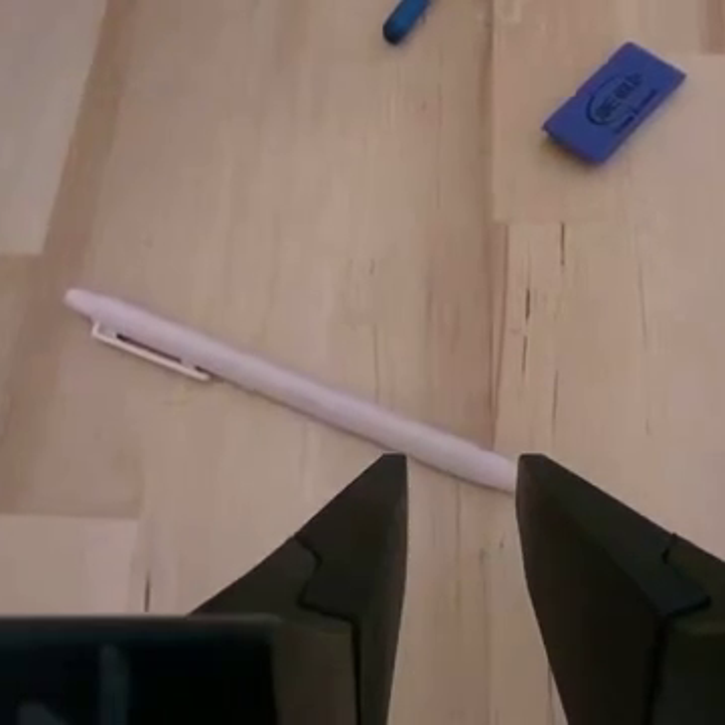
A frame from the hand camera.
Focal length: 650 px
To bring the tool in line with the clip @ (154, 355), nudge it left.
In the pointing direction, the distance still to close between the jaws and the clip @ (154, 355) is 8.1 cm.
